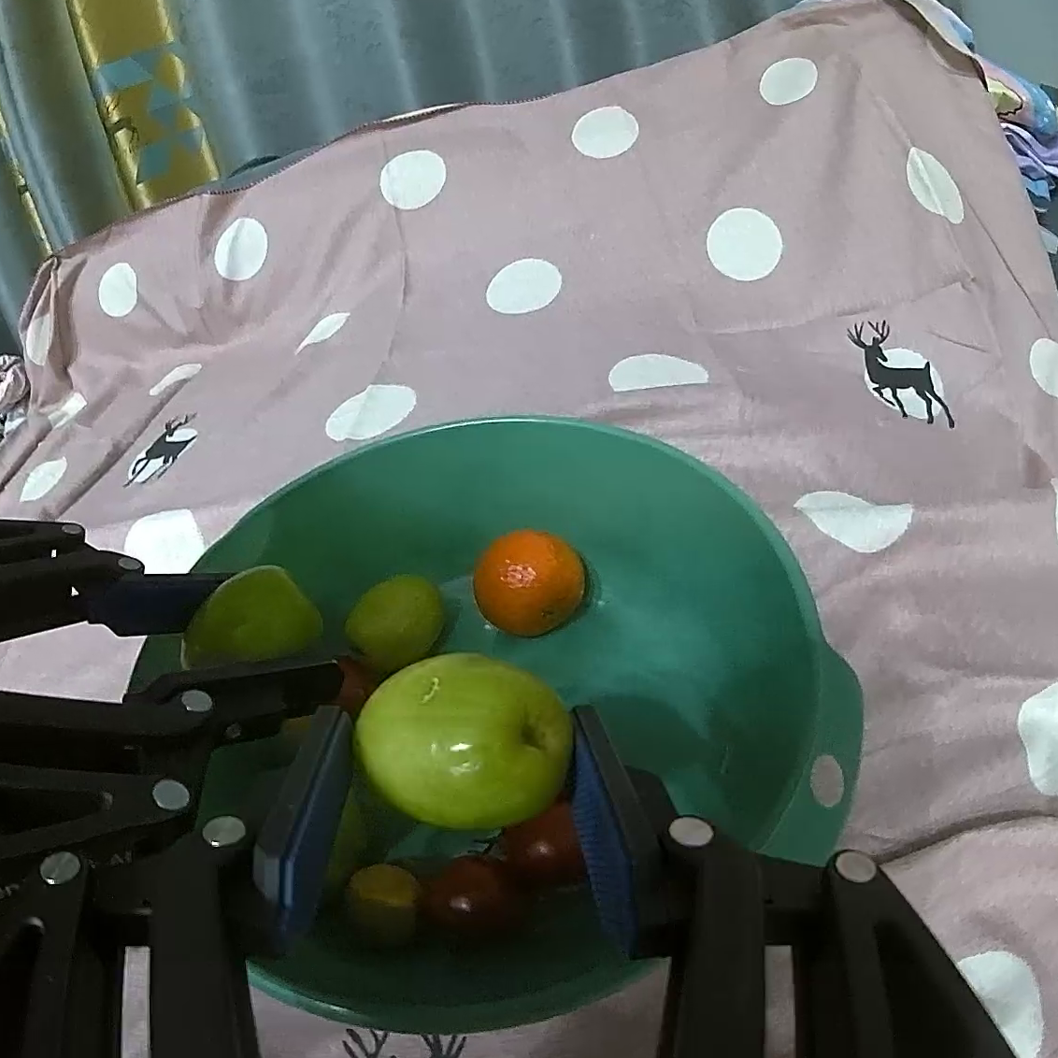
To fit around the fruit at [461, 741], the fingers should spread 41 mm.
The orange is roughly 43 mm across.
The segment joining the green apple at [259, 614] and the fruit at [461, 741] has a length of 72 mm.
